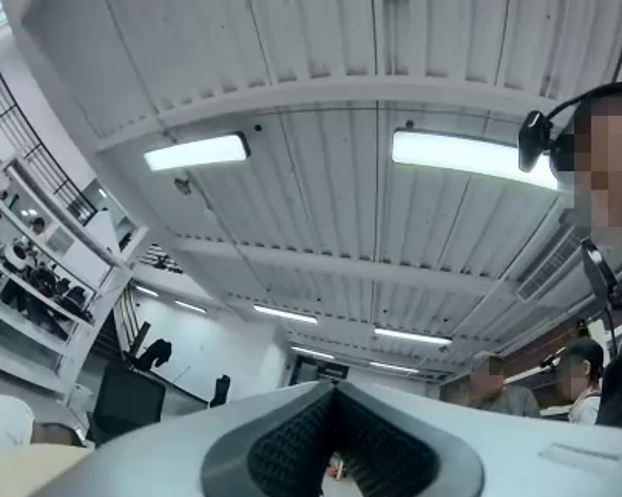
Pixel (309, 252) vs pixel (337, 303), which is nearer the lens?
(A) pixel (337, 303) (B) pixel (309, 252)
(B)
Let me check the distance from pixel (346, 190) to pixel (309, 252).
(A) 115 centimetres (B) 240 centimetres
(A)
how far between pixel (352, 88) and pixel (196, 369)
(A) 644 centimetres (B) 143 centimetres (C) 1367 centimetres (D) 304 centimetres
(A)
I'd like the distance from the camera to pixel (346, 190).
(A) 314 centimetres (B) 203 centimetres
(B)
Work out how far pixel (232, 280) is from the camera's viewpoint.
(A) 455 centimetres (B) 947 centimetres
(A)
I'd like to know the distance between pixel (216, 290) and pixel (232, 280).
(A) 145 centimetres (B) 75 centimetres (C) 281 centimetres
(B)
